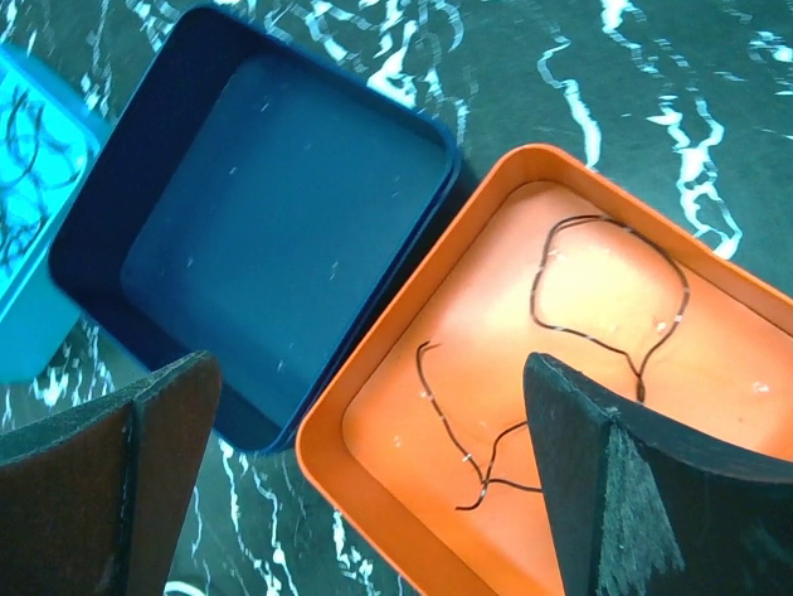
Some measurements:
Is the orange tray near 731,308 within a radius of 31 cm around the gripper fingertips? (Y/N) -> Y
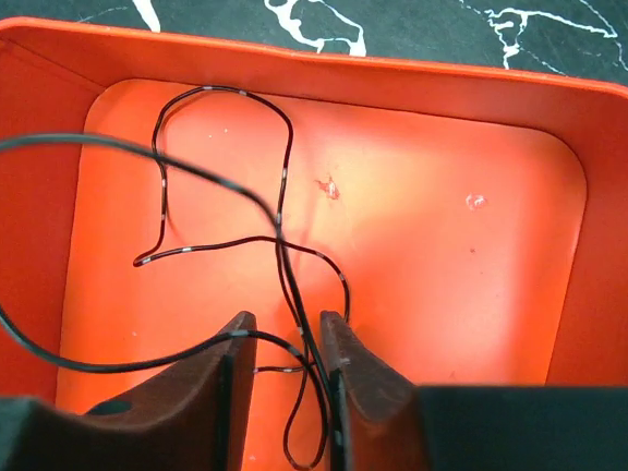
Is the shallow orange plastic tray near 522,98 within a radius of 20 cm around the gripper fingertips? (Y/N) -> Y
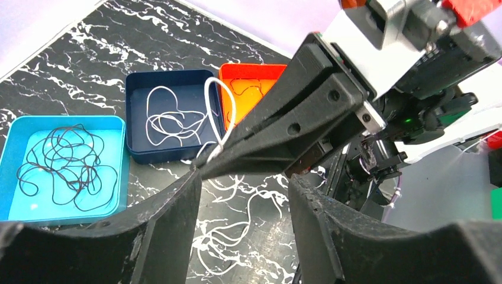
Is the teal bin near 122,177 within a radius of 20 cm around the gripper fingertips? (Y/N) -> N
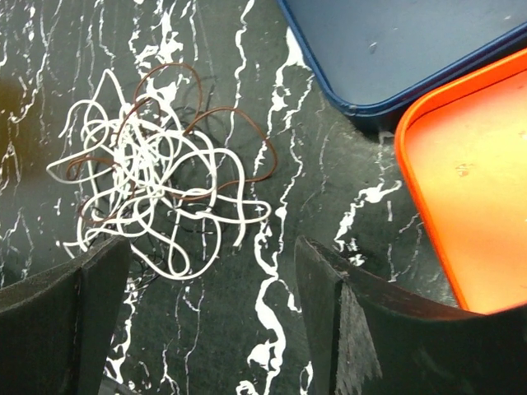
Is the navy tray near 414,41 within a radius of 30 cm around the gripper fingertips? (Y/N) -> Y
